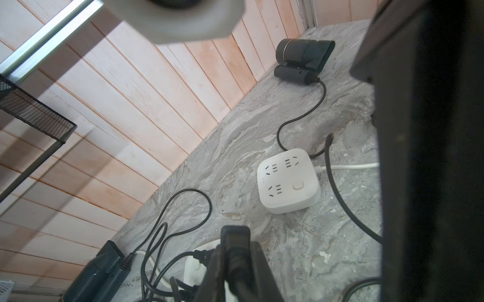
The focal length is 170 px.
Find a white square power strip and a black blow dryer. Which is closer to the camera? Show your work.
White square power strip: at (288, 183), depth ~ 27.2 cm
Black blow dryer: at (301, 55), depth ~ 42.3 cm
Depths: 27.2 < 42.3
Closer: white square power strip
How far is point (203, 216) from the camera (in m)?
0.370
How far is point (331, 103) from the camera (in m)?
0.353
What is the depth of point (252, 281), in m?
0.073
